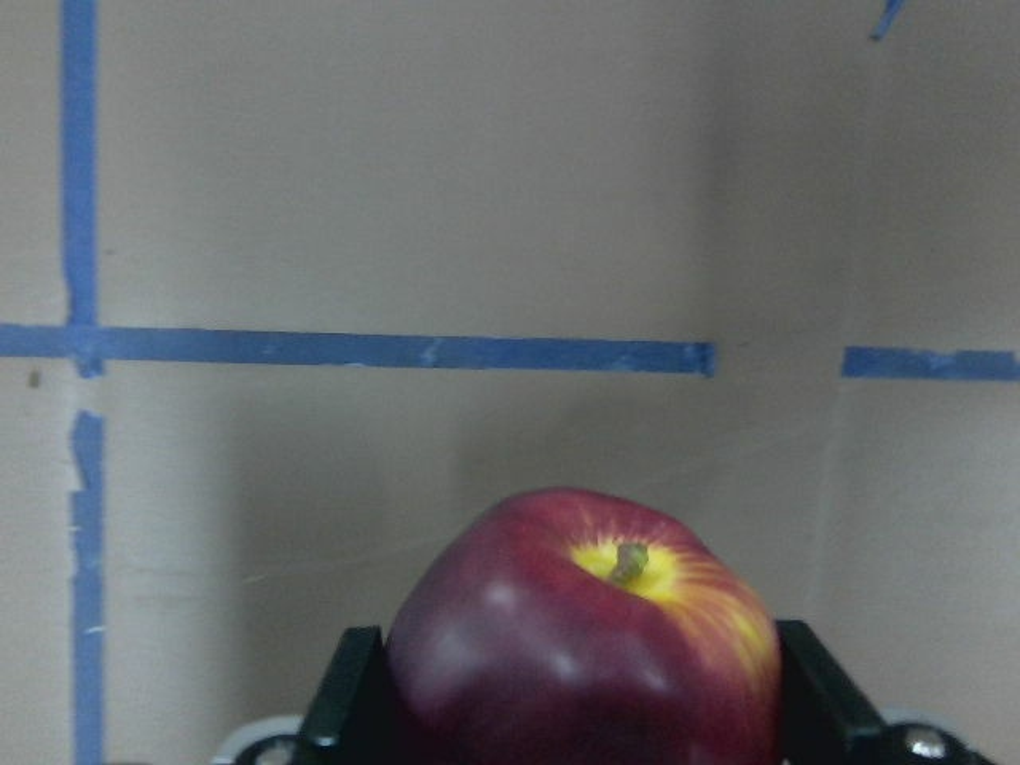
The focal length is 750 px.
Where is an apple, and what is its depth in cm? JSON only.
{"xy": [579, 633], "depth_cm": 13.1}
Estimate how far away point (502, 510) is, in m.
0.164
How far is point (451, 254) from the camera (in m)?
0.231
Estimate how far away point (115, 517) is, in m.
0.239
